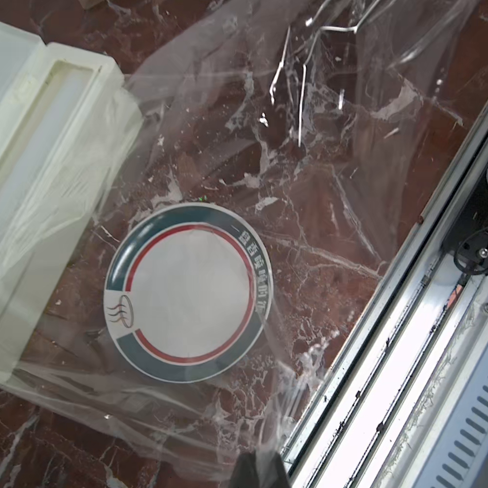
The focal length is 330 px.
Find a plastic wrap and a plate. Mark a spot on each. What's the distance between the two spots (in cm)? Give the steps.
Plastic wrap: pixel (285, 99), depth ≈ 40.7 cm
Plate: pixel (188, 279), depth ≈ 36.0 cm
Offset in the image plane ≈ 23.8 cm
Depth offset = 40.7 - 36.0 = 4.7 cm
Total distance = sqrt(offset in the image plane^2 + depth offset^2) = sqrt(23.8^2 + 4.7^2) = 24.3 cm
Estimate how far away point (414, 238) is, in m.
0.35
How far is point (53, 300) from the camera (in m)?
0.38
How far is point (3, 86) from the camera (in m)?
0.35
